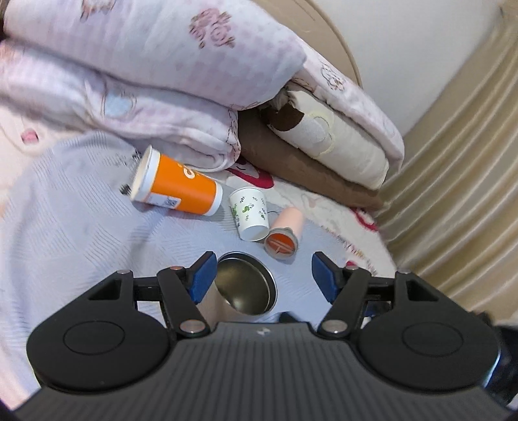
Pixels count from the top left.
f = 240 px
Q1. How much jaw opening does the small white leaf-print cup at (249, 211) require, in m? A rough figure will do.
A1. The real-world width of the small white leaf-print cup at (249, 211) is close to 0.06 meters.

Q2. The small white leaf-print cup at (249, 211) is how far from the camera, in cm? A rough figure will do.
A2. The distance between the lens and the small white leaf-print cup at (249, 211) is 41 centimeters.

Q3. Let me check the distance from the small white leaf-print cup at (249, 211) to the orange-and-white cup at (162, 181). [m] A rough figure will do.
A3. The 3D distance between the small white leaf-print cup at (249, 211) and the orange-and-white cup at (162, 181) comes to 0.16 meters.

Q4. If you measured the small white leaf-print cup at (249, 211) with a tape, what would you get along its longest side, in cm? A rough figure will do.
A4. The real-world length of the small white leaf-print cup at (249, 211) comes to approximately 10 centimeters.

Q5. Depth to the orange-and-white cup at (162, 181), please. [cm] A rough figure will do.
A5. Seen from the camera, the orange-and-white cup at (162, 181) lies at a depth of 32 centimeters.

